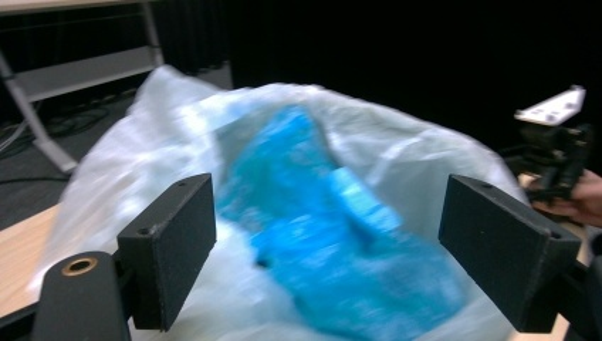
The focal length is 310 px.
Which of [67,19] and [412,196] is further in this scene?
[67,19]

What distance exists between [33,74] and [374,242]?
2.14 meters

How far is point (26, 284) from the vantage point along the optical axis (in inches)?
13.40

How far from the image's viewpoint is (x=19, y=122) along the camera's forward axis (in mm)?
1880

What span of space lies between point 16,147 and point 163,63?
1041 millimetres

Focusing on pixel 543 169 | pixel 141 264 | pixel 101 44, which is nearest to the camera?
pixel 141 264

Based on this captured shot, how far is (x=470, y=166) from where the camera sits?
0.20 meters

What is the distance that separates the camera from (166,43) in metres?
2.22

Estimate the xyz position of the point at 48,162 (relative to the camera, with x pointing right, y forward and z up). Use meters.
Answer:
(-1.350, 1.635, 0.043)

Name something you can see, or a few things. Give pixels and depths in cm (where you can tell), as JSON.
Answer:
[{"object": "liner", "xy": [142, 134]}, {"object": "blue bag", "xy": [341, 235], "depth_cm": 18.6}]

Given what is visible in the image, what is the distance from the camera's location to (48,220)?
417 millimetres

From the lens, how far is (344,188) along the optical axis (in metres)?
0.20

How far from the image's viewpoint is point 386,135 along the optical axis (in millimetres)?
238

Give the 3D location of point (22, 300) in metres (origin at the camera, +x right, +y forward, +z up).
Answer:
(-0.298, 0.327, -0.138)

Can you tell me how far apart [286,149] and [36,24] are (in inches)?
85.25

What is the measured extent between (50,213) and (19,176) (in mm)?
1536

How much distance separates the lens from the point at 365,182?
231mm

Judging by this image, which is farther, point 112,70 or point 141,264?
point 112,70
